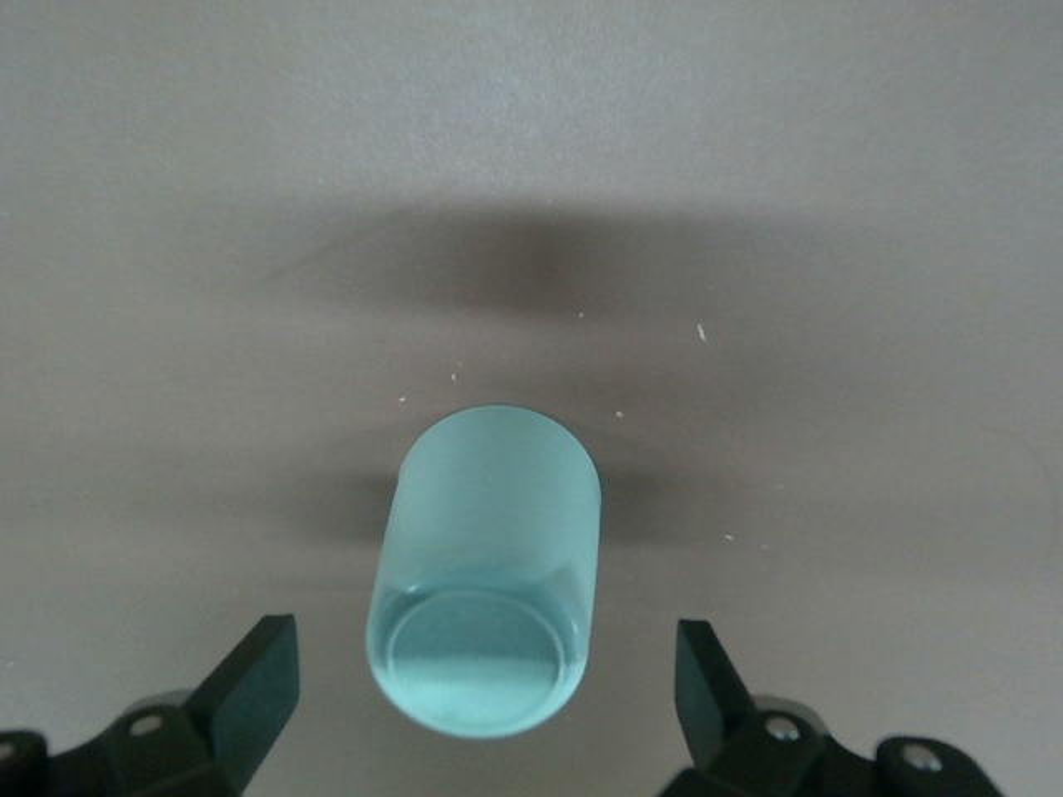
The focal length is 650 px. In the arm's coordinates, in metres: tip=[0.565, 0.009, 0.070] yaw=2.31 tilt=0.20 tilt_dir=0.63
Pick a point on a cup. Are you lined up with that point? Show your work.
Cup: pixel (485, 565)
Going straight down, the gripper lands at: (493, 634)
Offset right in the picture ≈ -0.001 m
Offset up in the picture ≈ 0.023 m
Picture right, in the arm's axes = (cos(yaw), sin(yaw)) = (cos(2.31), sin(2.31)) = (-0.674, 0.739)
Picture up, in the arm's axes = (-sin(yaw), cos(yaw)) = (-0.739, -0.674)
Move = offset right × picture right + offset up × picture up = -0.001 × (-0.674, 0.739) + 0.023 × (-0.739, -0.674) = (-0.016, -0.016) m
Target = tip + move = (0.565, 0.009) + (-0.016, -0.016) = (0.549, -0.007) m
Distance to move = √((-0.016)² + (-0.016)²) = 0.023 m
Lined up (within 0.02 m)? 0.023 ≥ 0.02, so no
